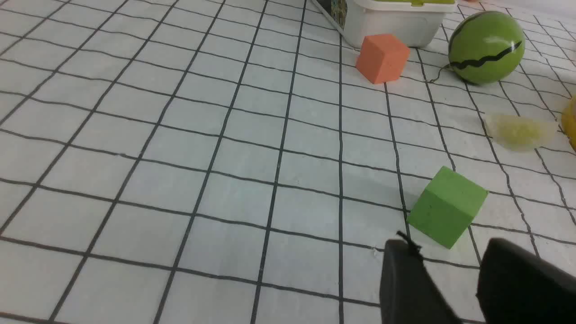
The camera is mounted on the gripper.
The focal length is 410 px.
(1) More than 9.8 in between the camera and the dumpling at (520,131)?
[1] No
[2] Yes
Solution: [2] Yes
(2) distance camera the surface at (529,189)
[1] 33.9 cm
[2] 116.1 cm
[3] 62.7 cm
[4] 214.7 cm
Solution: [1] 33.9 cm
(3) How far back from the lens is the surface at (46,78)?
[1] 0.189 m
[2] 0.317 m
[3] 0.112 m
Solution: [2] 0.317 m
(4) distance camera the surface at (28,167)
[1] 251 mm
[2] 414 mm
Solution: [1] 251 mm
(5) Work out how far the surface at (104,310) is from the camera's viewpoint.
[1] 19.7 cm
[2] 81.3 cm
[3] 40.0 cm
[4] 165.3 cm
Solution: [1] 19.7 cm
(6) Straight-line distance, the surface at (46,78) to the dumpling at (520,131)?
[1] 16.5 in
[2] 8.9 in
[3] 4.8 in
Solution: [1] 16.5 in
